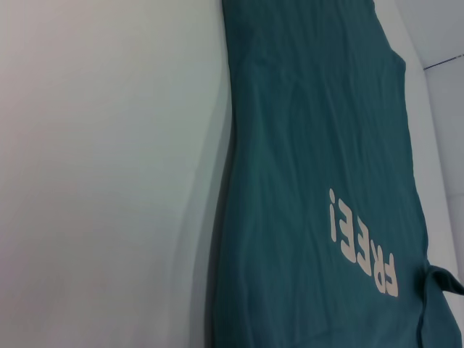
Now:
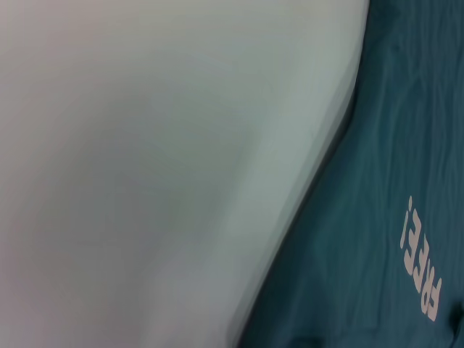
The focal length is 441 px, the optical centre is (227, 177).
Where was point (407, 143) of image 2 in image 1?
[308, 141]
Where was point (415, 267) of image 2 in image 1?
[358, 253]
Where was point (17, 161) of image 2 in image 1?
out of view
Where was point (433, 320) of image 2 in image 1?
[395, 295]
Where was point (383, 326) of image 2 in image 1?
[336, 324]
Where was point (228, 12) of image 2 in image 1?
[49, 89]
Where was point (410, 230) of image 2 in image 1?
[340, 220]
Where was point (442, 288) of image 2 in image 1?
[396, 261]
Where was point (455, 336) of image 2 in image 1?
[424, 302]
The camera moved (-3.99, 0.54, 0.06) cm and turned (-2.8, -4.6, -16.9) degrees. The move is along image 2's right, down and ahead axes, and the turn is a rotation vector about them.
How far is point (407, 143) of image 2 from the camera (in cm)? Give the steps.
Same point in image 1: (308, 141)
Lens distortion: small
With the camera's turn undone = (308, 141) rotated by (2.8, 4.6, 16.9) degrees = (356, 150)
Parallax in x = 356 - 407 = -51 px
Pixels from centre = 356 - 227 = 129 px
Depth = (focal length × move right - pixels from centre × move ahead) / parallax = (441 × (-3.99) - 129 × 0.06) / (-51) = (-1759.59 - 7.74) / (-51) = -1767.33 / (-51) = 34.7 cm
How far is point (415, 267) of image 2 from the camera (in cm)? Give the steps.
Same point in image 1: (358, 253)
Lens distortion: small
With the camera's turn undone = (358, 253) rotated by (2.8, 4.6, 16.9) degrees = (370, 273)
Parallax in x = 370 - 415 = -45 px
Pixels from centre = 370 - 227 = 143 px
Depth = (focal length × move right - pixels from centre × move ahead) / parallax = (441 × (-3.99) - 143 × 0.06) / (-45) = (-1759.59 - 8.58) / (-45) = -1768.17 / (-45) = 39.3 cm
